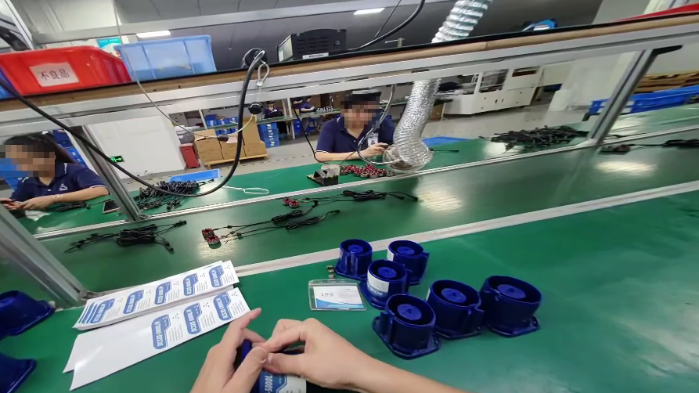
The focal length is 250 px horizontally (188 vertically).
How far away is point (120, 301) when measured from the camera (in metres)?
0.391

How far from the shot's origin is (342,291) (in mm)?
501

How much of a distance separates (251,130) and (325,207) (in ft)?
11.988

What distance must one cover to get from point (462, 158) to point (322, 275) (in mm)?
1219

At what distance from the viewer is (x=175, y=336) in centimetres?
35.6

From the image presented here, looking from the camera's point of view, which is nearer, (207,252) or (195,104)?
(195,104)

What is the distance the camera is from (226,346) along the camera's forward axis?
0.926 feet

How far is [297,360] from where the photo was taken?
283 mm

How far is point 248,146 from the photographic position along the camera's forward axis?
3.851 meters

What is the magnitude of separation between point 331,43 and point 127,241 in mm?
915

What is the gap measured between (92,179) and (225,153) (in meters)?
3.066

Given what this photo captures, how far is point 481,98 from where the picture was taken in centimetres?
672.3

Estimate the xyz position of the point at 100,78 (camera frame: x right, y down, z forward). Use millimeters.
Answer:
(-335, -222, 248)

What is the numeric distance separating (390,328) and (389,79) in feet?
1.700

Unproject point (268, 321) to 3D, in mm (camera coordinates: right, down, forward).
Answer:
(-139, 296, 413)

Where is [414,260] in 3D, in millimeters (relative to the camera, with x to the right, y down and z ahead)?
(108, 154, 512)

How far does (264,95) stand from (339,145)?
3.777ft

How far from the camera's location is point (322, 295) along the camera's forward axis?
0.487 meters

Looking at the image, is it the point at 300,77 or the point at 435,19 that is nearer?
the point at 300,77

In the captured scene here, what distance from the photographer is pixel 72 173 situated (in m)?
0.918

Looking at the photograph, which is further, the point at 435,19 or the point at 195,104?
the point at 435,19
